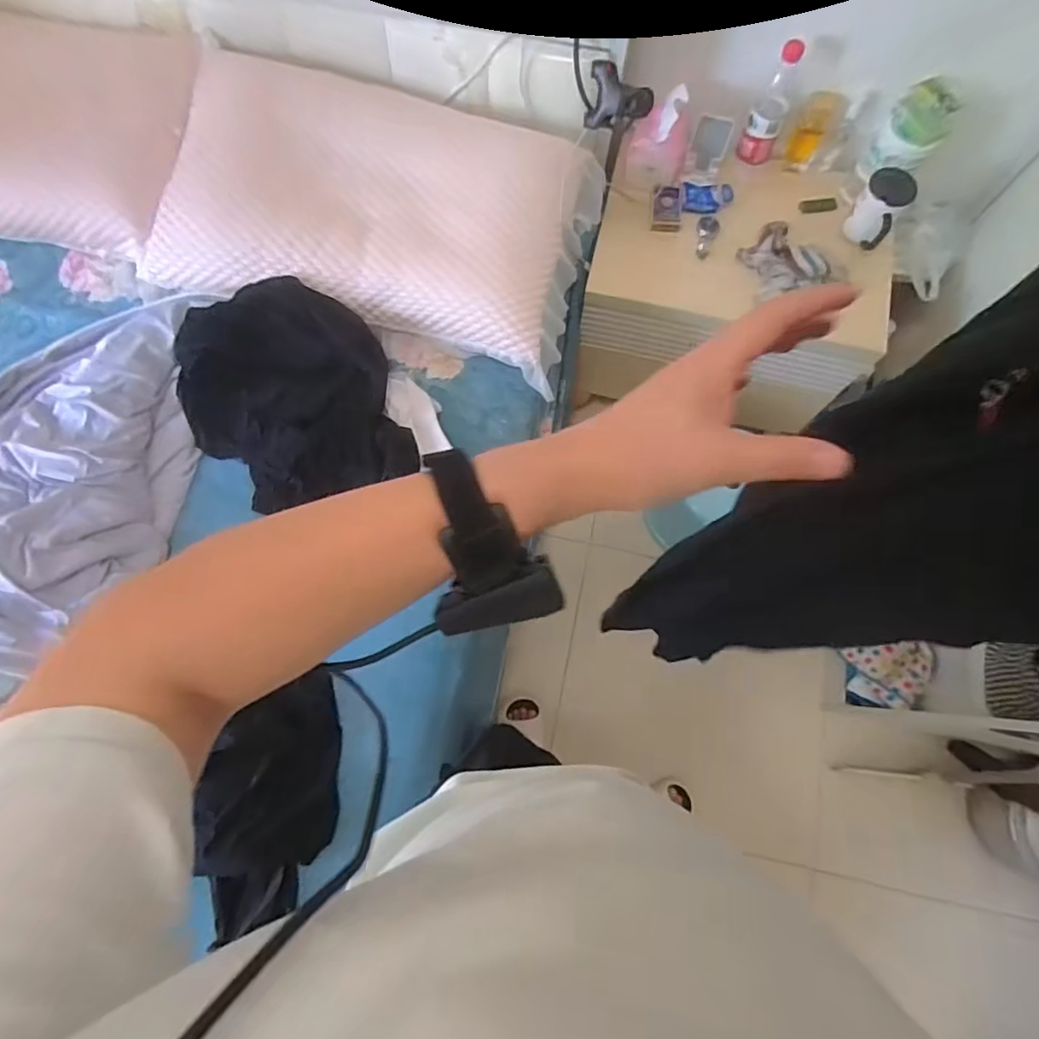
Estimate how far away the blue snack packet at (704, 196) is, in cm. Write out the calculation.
Edge pixels: (682, 197), (733, 200)
Physical size ≈ 9.9 cm
Apparent size = √((733 − 682)² + (200 − 197)²) = 51 px
Focal length ≈ 580 px
Distance = focal length × physical size / apparent size = 580 × 9.9 / 51 = 112.6 cm
